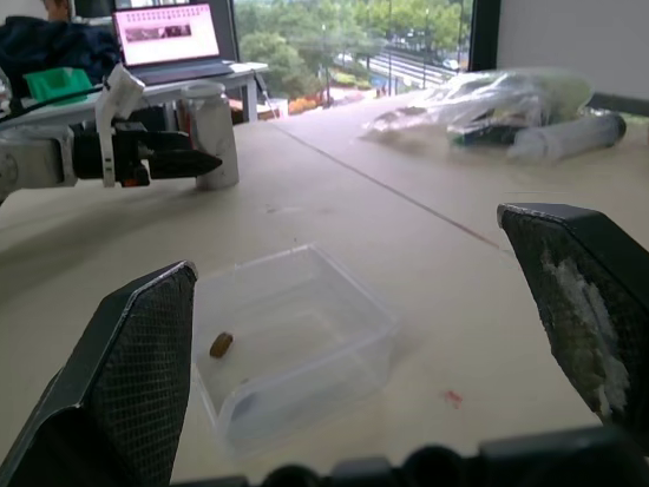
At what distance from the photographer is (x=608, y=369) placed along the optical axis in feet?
0.23

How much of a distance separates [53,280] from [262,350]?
0.655 ft

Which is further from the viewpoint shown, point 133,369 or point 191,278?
point 191,278

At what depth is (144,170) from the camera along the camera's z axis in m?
0.45

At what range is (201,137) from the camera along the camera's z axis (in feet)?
1.56

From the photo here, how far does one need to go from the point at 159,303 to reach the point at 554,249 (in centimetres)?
7.0

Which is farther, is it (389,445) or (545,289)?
(389,445)

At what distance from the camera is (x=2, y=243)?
40.0cm

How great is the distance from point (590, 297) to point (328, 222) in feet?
1.15

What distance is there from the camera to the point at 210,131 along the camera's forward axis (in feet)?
1.56

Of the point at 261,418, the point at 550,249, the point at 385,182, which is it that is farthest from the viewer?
the point at 385,182

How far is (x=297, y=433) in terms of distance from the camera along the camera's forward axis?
222 millimetres

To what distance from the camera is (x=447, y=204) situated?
443mm

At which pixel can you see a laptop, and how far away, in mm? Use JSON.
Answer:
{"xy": [169, 38], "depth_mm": 1488}

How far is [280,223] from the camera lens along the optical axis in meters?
0.43

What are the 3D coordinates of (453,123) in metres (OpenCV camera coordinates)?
(0.160, -0.150, 0.578)

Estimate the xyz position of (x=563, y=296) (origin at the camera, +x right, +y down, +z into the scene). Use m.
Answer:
(0.040, 0.009, 0.080)

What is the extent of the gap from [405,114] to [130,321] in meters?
0.61
